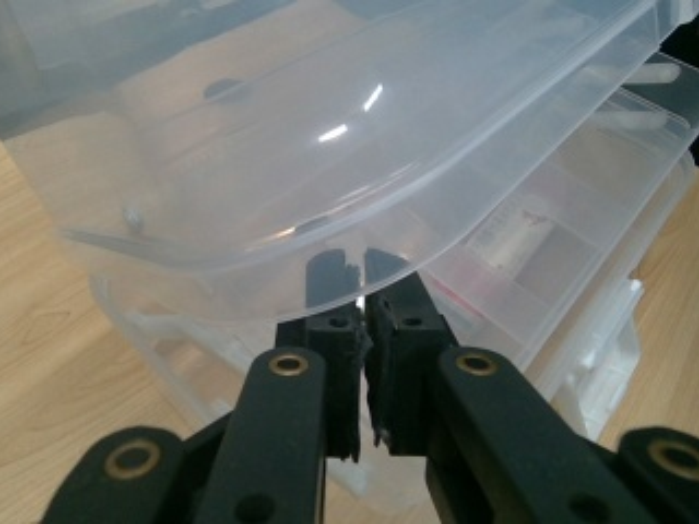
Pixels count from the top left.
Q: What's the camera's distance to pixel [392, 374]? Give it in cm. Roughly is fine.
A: 8 cm
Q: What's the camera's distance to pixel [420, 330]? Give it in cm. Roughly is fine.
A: 8 cm
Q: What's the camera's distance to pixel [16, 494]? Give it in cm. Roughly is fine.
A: 22 cm
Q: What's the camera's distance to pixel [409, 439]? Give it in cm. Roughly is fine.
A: 8 cm
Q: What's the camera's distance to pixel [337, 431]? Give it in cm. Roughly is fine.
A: 8 cm
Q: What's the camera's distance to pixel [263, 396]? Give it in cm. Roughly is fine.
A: 7 cm
